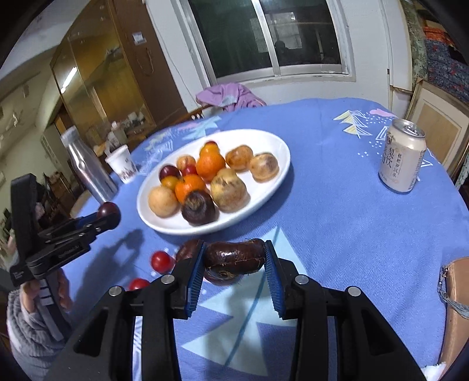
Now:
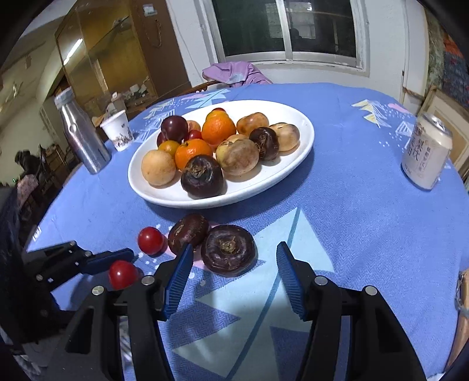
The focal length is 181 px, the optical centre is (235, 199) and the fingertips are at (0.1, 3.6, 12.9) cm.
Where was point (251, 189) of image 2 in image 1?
[238, 214]
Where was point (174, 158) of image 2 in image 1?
[175, 193]
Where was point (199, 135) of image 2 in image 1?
[194, 170]
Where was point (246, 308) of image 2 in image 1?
[238, 309]
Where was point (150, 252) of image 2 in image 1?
[161, 270]
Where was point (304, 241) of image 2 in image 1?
[282, 254]
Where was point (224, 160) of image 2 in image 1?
[214, 194]
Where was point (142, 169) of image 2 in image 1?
[149, 204]
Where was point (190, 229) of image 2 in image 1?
[191, 251]
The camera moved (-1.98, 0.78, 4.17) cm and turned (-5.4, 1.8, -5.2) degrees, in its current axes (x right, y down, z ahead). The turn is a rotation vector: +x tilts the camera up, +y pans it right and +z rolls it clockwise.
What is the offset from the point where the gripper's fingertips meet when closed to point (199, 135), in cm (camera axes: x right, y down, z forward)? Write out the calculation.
Match in image 1: (194, 170)
Lens distortion: too large to triangulate
Depth ≈ 24.4 cm
Right of the camera ≈ -5.2 cm
Down from the camera ≈ -9.3 cm
From the fingertips = (right, down, depth) - fingertips = (-5.2, -9.3, 24.4) - (0.1, 3.6, 12.9) = (-5.3, -12.9, 11.5) cm
Would closing now pinch that exact spot? no
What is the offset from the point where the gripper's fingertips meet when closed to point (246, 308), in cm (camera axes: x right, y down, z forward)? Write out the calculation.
Match in image 1: (238, 309)
Lens distortion: too large to triangulate
Depth ≈ 11.8 cm
Right of the camera ≈ 0.8 cm
Down from the camera ≈ 8.2 cm
From the fingertips = (right, down, depth) - fingertips = (0.8, 8.2, 11.8) - (0.1, 3.6, 12.9) = (0.7, 4.6, -1.1) cm
Would closing now pinch that exact spot? no
